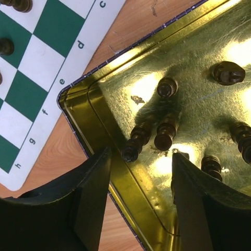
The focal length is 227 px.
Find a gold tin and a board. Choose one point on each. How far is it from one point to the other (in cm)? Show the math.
Gold tin: at (208, 110), depth ≈ 18.5 cm
Board: at (49, 60), depth ≈ 20.1 cm
Difference across the image ≈ 14.5 cm
Depth difference = 20.1 - 18.5 = 1.6 cm
Total distance = √(difference across the image² + depth difference²) = √(14.5² + 1.6²) = 14.6 cm
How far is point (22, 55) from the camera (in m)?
0.205
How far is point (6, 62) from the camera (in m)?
0.211
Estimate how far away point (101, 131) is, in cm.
19.5
